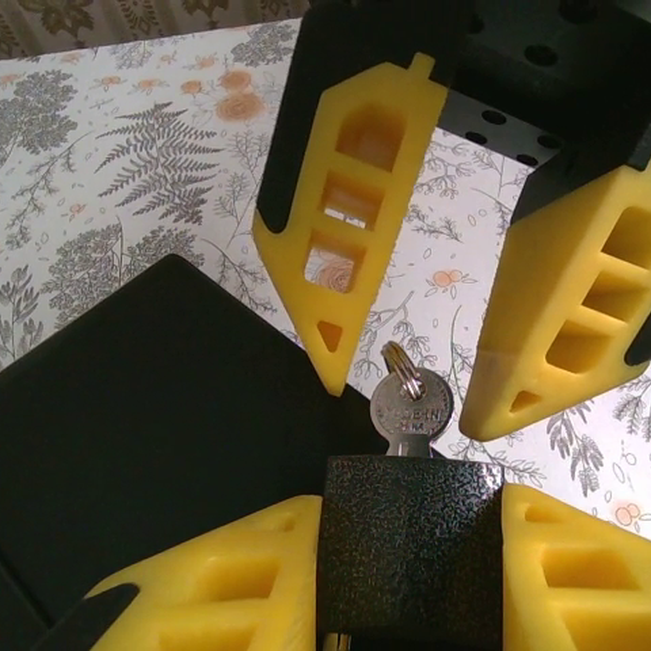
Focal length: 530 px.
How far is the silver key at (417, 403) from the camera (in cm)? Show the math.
Physical span ≈ 1.6 cm
Edge pixels: (373, 394), (452, 411)
Apparent span = √((452 - 373)² + (411 - 394)²) = 81 px
Distance from the camera = focal length · physical span / apparent span = 530 · 1.6 / 81 = 10.5 cm
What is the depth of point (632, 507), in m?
0.27
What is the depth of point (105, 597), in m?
0.06
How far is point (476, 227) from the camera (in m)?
0.38
